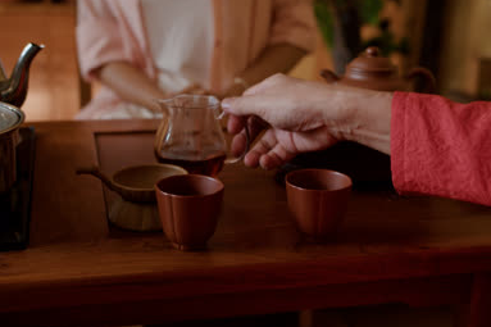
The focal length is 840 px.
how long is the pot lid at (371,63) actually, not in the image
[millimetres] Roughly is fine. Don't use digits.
Fifty-four millimetres.
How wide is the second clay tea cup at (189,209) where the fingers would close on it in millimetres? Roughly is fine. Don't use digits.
Sixty-one millimetres.
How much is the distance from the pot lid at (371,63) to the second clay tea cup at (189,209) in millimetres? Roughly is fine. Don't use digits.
Three hundred thirty-eight millimetres.
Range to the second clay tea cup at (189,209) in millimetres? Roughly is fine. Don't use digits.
Eight hundred twenty-one millimetres.
